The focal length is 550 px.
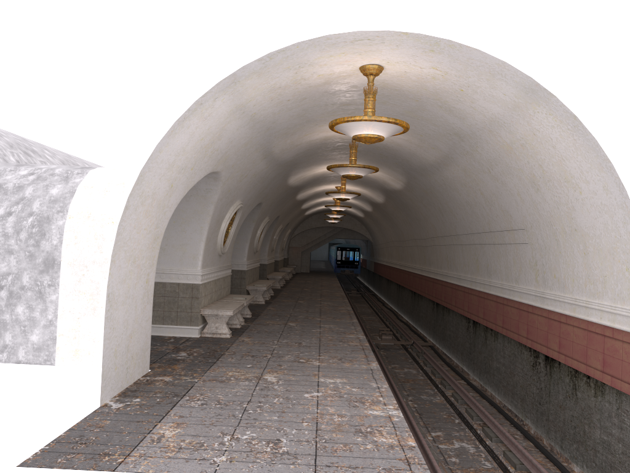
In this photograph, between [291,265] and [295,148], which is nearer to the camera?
[295,148]

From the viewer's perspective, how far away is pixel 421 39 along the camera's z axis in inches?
228

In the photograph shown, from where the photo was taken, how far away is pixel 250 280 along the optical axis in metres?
16.9

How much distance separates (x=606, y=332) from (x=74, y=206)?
700 centimetres

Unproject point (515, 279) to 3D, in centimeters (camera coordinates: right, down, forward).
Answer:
(348, 75, 947)

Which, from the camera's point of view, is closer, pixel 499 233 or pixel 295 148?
pixel 499 233

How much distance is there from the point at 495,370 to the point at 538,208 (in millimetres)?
4107

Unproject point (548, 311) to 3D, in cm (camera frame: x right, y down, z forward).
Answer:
(346, 111, 807)

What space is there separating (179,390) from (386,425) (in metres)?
2.47

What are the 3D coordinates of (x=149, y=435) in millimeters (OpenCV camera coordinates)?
(-1467, 1768, 4846)

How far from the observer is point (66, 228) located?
7.38 metres

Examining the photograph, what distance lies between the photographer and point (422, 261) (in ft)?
59.5

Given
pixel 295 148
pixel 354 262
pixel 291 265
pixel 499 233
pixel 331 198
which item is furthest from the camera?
pixel 354 262

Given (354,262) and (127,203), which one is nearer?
(127,203)

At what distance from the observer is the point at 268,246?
72.2 feet

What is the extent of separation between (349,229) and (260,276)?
14.0 m

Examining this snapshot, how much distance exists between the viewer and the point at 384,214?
2256 cm

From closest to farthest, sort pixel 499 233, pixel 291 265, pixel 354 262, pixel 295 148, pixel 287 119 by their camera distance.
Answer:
pixel 287 119 → pixel 499 233 → pixel 295 148 → pixel 291 265 → pixel 354 262

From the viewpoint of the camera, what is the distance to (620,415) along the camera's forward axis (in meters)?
6.23

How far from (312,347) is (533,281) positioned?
380 centimetres

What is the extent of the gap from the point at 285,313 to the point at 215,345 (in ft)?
16.3

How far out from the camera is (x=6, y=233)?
24.2ft

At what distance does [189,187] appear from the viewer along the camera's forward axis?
7.64 meters
